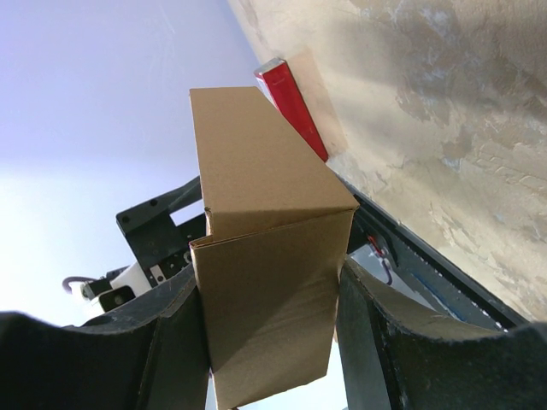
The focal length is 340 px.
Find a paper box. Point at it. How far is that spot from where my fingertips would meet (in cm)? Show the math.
Where the fingertips would meet: at (277, 250), depth: about 14.9 cm
Paper box: at (268, 260), depth: about 11.0 cm
Forward = object depth - fingertip depth = 11.0 - 14.9 = -3.9 cm
Right of the fingertips: about -0.2 cm
Down from the fingertips: about -0.1 cm
Total distance = sqrt(forward^2 + right^2 + down^2) = sqrt((-3.9)^2 + (-0.2)^2 + (-0.1)^2) = 3.9 cm
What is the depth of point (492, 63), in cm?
15.6
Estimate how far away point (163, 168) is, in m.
0.776
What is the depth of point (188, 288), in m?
0.112
